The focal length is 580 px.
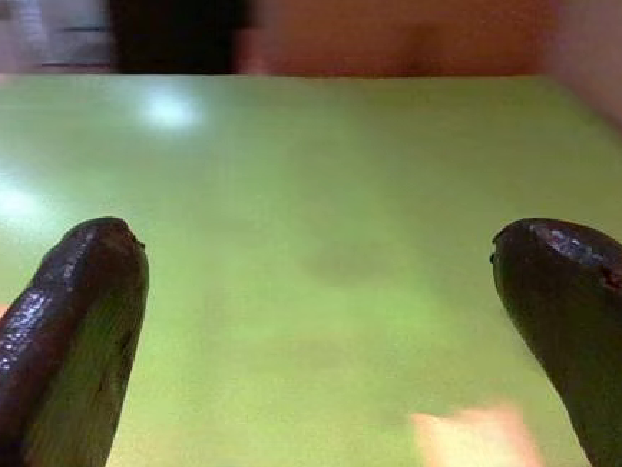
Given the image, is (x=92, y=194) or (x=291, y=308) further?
(x=92, y=194)

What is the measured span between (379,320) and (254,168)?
0.174 metres

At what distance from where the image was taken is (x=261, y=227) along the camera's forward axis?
0.380m

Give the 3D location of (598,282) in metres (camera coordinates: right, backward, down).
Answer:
(0.038, -0.077, 0.006)

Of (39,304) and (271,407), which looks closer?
(39,304)

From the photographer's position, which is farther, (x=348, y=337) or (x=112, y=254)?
(x=348, y=337)

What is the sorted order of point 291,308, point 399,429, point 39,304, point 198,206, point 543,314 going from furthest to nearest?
point 198,206
point 291,308
point 399,429
point 543,314
point 39,304

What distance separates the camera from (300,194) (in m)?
0.415

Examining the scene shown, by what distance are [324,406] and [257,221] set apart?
150mm

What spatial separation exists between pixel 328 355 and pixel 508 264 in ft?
0.674

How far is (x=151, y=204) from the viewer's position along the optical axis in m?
0.393

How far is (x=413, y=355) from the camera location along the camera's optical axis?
0.982 feet

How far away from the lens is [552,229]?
0.292 ft

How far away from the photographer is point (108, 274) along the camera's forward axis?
8.0 cm

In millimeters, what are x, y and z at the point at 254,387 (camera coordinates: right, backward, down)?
(-26, -276, 73)

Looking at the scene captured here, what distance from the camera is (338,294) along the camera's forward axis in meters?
0.332

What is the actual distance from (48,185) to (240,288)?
0.585ft

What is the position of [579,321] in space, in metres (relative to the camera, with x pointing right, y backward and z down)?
(0.037, -0.081, 0.012)

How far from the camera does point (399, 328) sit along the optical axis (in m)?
0.314

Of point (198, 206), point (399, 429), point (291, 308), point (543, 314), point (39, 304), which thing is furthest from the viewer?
point (198, 206)

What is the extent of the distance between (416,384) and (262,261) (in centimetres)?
11.8

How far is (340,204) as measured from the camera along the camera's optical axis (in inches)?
16.06
